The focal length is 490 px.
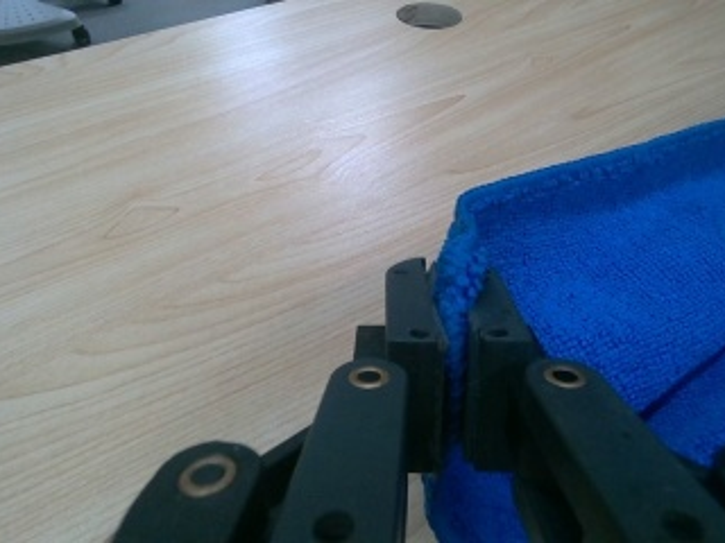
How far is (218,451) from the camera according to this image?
0.061 meters

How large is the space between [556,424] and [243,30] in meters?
0.356

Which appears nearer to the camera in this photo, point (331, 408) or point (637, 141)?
point (331, 408)

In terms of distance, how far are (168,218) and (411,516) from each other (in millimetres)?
159

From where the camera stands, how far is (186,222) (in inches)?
8.44

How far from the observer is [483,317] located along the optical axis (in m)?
0.085

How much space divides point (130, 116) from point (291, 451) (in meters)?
0.257

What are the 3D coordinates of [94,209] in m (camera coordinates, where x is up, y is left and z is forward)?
(0.027, 0.117, 0.221)

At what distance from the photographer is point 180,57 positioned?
31.8 cm

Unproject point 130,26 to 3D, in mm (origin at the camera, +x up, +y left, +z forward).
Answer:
(827, 778, 1687)

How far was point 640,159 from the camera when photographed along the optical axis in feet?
0.514

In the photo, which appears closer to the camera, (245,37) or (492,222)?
(492,222)

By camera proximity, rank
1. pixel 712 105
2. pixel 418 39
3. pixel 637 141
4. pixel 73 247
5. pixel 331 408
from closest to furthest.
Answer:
pixel 331 408, pixel 73 247, pixel 637 141, pixel 712 105, pixel 418 39

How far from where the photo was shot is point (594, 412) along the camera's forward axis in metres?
0.061

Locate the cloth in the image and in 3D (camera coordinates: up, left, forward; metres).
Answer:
(678,247), at (0.008, -0.113, 0.169)

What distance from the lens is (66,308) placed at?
184mm

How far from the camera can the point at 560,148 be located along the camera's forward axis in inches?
9.83
